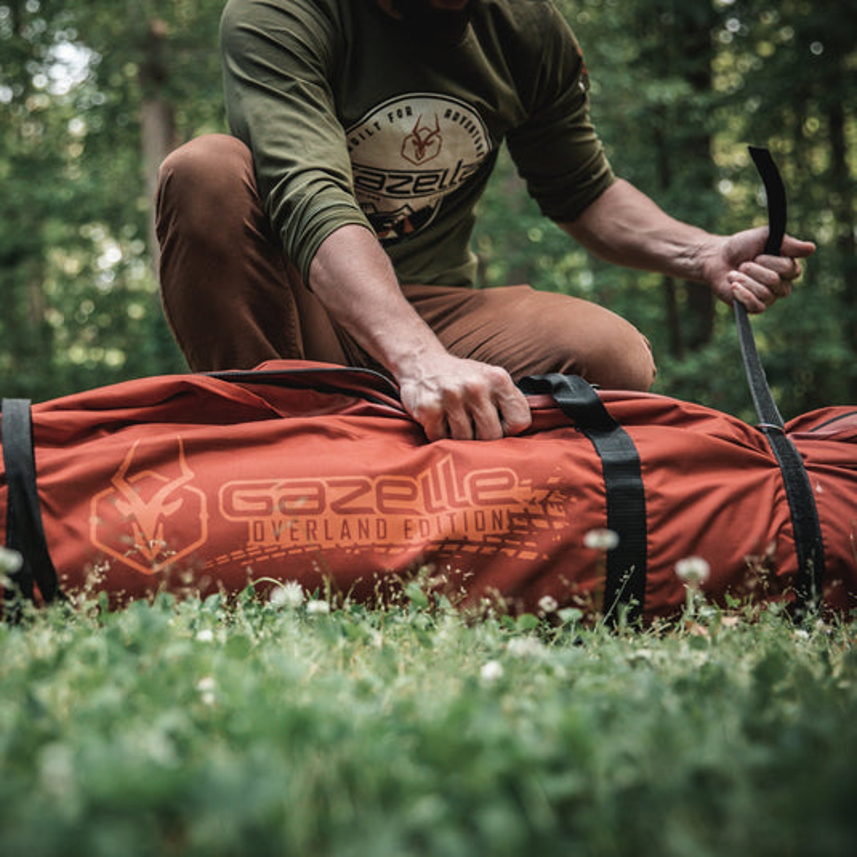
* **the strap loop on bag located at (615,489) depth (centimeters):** 135
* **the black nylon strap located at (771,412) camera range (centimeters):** 150
